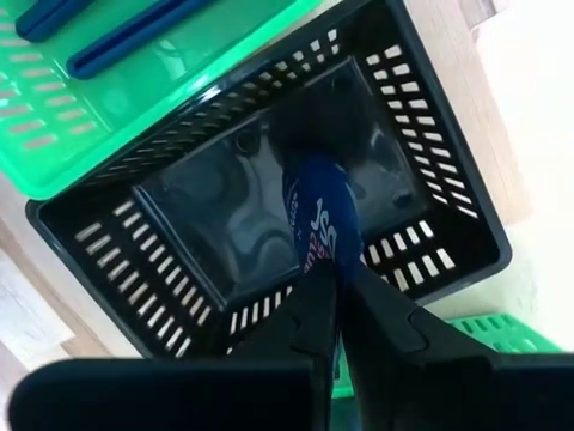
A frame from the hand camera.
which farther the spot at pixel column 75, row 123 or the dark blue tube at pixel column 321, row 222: The spot at pixel column 75, row 123
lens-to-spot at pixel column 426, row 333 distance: 6 centimeters
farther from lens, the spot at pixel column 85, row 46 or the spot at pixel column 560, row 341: The spot at pixel column 560, row 341
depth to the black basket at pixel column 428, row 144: 15 centimeters
